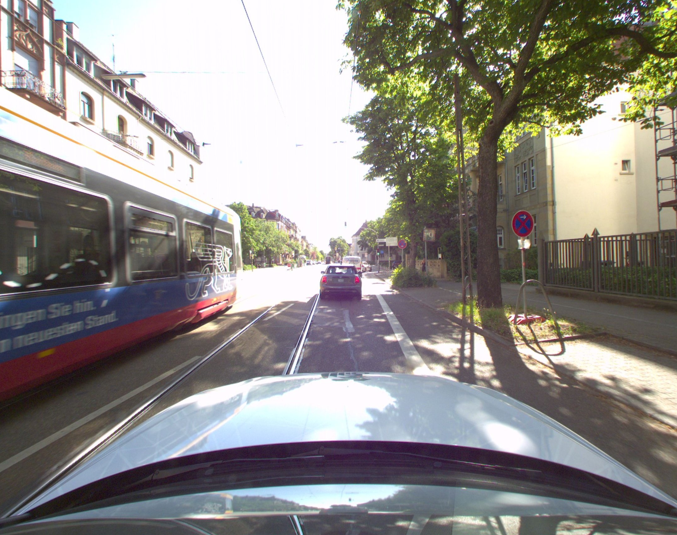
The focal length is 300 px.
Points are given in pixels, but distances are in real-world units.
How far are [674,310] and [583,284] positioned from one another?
3.13 m

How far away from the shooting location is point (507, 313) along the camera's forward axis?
24.7 ft

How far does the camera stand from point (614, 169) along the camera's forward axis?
1948cm

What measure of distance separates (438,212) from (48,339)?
20874 millimetres

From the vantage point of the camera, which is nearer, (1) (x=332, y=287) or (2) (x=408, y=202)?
(1) (x=332, y=287)

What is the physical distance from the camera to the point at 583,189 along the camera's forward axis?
63.7 ft

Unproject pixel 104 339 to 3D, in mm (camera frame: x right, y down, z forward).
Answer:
(-3162, 948, 4129)

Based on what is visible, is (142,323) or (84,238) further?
(84,238)

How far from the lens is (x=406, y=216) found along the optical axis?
679 inches

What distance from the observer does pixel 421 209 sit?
20.2m

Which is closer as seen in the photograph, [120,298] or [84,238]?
[120,298]

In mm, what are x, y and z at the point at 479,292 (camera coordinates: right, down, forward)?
(3880, 676, 8296)

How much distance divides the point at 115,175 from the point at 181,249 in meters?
2.32

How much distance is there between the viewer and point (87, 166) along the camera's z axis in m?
3.89

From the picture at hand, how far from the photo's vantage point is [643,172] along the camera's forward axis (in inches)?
754

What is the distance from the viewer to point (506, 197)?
24.0m

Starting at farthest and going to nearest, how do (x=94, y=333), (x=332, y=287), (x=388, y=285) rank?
(x=388, y=285) > (x=332, y=287) > (x=94, y=333)

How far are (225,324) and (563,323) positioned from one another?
24.8 feet

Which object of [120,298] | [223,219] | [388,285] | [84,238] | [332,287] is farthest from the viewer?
[388,285]

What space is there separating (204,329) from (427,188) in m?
12.4

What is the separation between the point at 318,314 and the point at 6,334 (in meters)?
6.26

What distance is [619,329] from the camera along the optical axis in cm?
588

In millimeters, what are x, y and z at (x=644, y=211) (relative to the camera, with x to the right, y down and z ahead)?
(19704, -3604, 19180)
